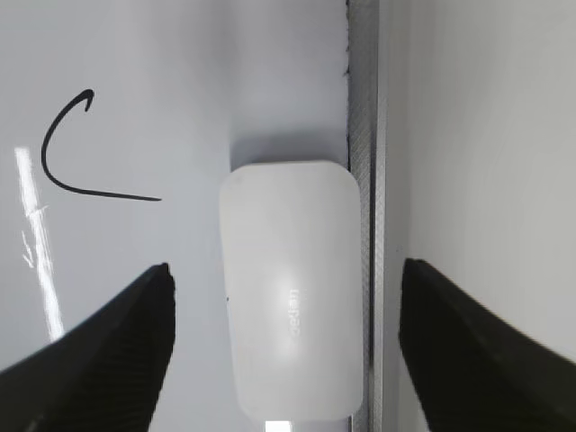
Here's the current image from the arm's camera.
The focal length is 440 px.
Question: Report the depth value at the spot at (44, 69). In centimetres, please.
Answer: 21

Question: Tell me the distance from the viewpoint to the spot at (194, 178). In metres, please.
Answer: 0.22

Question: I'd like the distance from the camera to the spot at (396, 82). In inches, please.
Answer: 8

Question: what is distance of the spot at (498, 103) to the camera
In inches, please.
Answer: 8

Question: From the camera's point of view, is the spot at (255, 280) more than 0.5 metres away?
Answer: No

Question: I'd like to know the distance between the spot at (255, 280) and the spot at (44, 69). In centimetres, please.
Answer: 14

